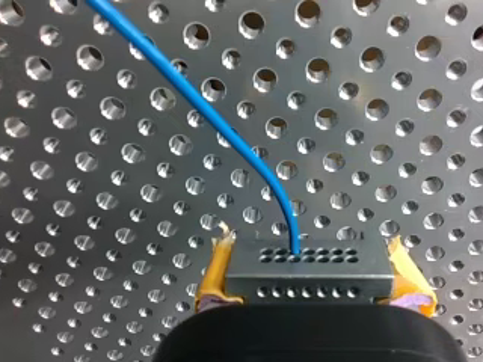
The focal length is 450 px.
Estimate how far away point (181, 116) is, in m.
0.179
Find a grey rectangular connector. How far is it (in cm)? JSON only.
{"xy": [340, 272], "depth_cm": 10.8}
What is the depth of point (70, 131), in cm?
18.1
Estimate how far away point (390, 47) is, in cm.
16.5
